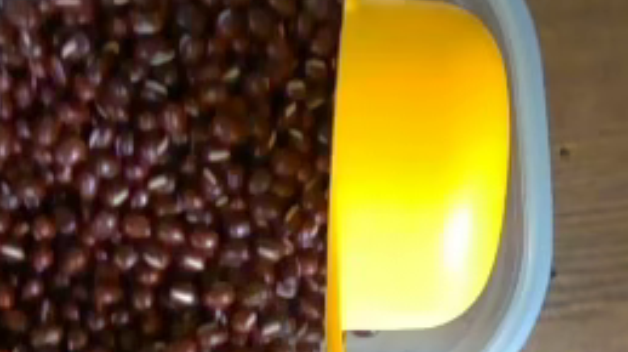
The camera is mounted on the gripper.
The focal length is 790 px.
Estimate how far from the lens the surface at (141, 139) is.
It's roughly 7in from the lens.
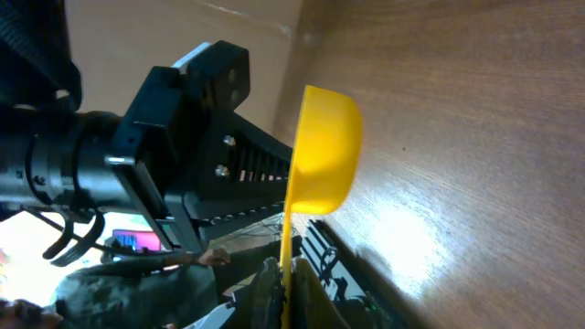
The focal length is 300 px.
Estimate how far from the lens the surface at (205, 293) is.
It's roughly 37in from the lens.
